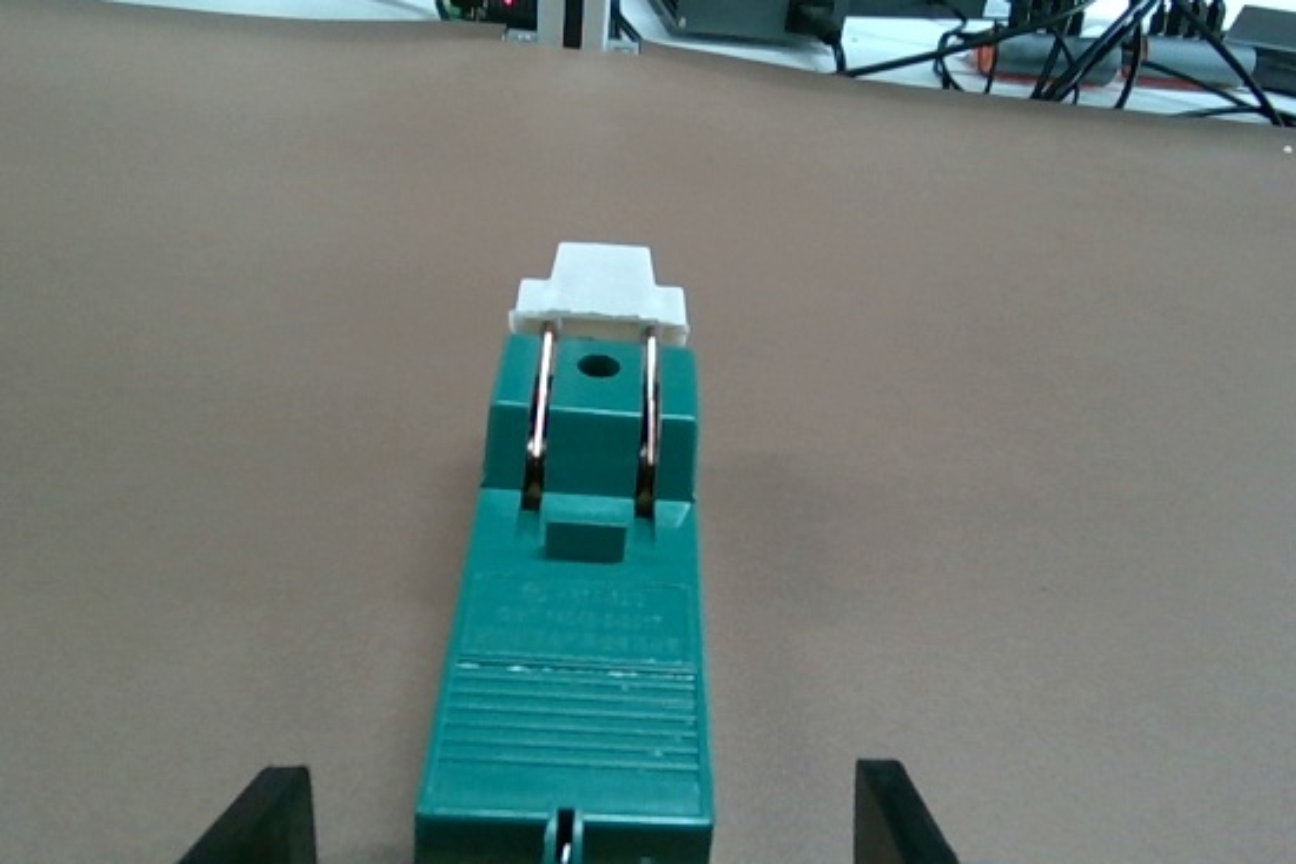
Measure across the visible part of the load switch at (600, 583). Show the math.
Actual size ≈ 4.2 cm
Edge pixels: (460, 583), (701, 583)
Size in the image = 701 - 460 = 241 px
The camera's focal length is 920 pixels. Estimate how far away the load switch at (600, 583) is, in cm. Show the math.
Depth = focal length · actual size / size in the image = 920 · 4.2 / 241 = 16.0 cm
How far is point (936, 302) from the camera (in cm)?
32.8
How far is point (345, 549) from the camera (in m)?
0.20
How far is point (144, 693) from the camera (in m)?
0.17
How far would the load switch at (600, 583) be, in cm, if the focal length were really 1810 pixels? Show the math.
Depth = focal length · actual size / size in the image = 1810 · 4.2 / 241 = 31.5 cm
